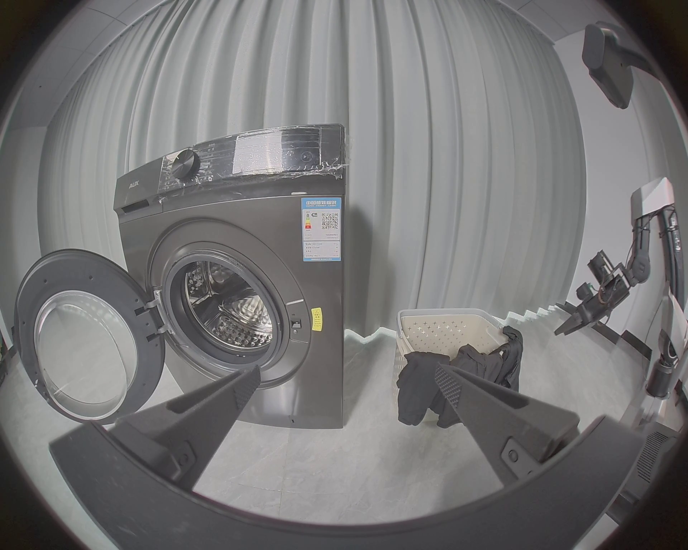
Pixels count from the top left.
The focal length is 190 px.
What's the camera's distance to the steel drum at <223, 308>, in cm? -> 68.9
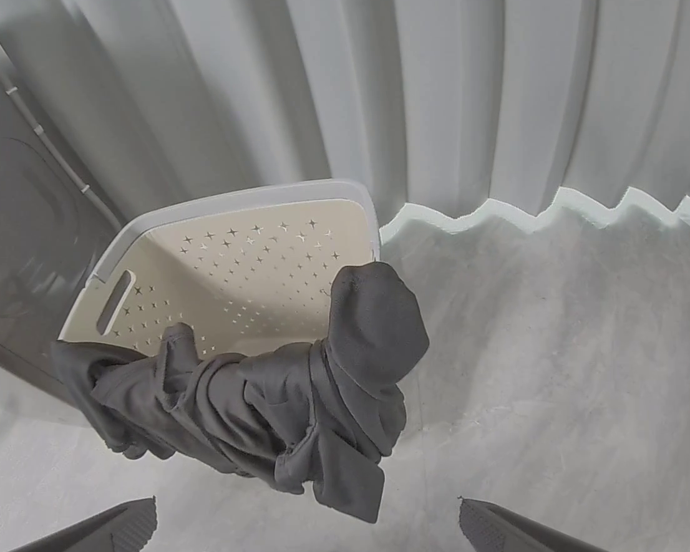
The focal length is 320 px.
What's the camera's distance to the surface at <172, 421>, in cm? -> 29.2
